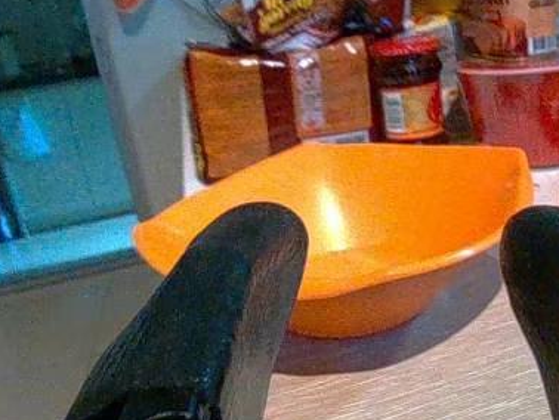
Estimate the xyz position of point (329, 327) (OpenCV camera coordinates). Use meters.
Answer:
(0.023, 0.052, 0.272)

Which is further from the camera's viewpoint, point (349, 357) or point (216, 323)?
point (349, 357)

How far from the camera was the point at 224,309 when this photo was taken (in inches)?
2.72

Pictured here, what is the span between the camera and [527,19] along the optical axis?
17.65 inches

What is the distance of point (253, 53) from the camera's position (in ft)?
1.754

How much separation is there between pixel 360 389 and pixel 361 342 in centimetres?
3.3

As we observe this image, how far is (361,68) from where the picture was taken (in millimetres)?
538

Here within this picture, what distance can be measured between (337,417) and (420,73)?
34.1 centimetres

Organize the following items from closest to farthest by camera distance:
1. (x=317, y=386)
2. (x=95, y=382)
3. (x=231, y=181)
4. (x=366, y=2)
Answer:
1. (x=95, y=382)
2. (x=317, y=386)
3. (x=231, y=181)
4. (x=366, y=2)

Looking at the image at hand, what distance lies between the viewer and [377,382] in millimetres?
255

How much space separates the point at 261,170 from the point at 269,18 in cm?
19.3

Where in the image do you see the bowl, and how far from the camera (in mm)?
[366,224], 373 mm

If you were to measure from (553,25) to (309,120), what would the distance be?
22.3cm

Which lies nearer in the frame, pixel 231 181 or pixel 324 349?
pixel 324 349

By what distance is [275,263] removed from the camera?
0.090 m

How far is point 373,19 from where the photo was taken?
21.09 inches

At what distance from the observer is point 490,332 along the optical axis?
10.72 inches

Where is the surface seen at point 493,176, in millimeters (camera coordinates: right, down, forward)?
(117, -18, 321)
